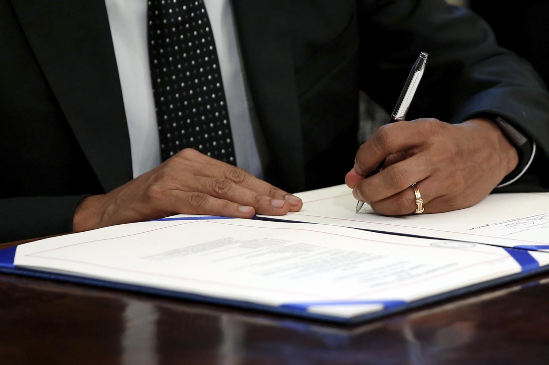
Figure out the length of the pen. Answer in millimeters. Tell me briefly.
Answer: 130 millimetres or so.
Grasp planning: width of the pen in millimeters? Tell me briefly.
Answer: Close to 9 millimetres.
